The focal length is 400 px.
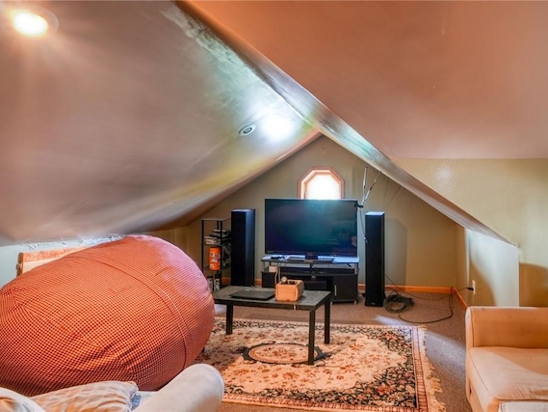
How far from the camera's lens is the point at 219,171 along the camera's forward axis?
435 centimetres

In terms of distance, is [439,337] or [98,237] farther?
[98,237]

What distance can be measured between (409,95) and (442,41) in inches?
17.4

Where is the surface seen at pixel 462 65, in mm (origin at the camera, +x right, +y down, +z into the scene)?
(705, -525, 1482)

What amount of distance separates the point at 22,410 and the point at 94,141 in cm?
190

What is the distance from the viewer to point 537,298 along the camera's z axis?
7.94 ft

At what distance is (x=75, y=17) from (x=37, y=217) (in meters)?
1.82

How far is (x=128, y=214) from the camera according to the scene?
159 inches

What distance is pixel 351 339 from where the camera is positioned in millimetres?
3513

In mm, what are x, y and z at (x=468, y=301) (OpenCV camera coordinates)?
(2133, 1045, 4349)

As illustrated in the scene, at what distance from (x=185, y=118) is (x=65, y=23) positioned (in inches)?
47.2

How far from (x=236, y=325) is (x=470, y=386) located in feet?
7.52

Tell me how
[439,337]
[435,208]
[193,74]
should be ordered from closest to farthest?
[193,74] < [439,337] < [435,208]

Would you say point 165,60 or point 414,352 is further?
point 414,352

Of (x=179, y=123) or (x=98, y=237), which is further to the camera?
(x=98, y=237)

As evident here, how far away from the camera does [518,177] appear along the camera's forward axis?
242 centimetres

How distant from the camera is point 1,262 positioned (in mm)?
3160

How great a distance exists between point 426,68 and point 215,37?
1.13 meters

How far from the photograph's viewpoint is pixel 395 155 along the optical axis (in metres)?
2.55

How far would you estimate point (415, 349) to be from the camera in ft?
10.6

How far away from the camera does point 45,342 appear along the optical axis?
1.82 metres

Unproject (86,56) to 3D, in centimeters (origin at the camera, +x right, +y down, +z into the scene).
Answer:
(-85, -67, 184)

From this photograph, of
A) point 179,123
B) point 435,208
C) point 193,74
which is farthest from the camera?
point 435,208
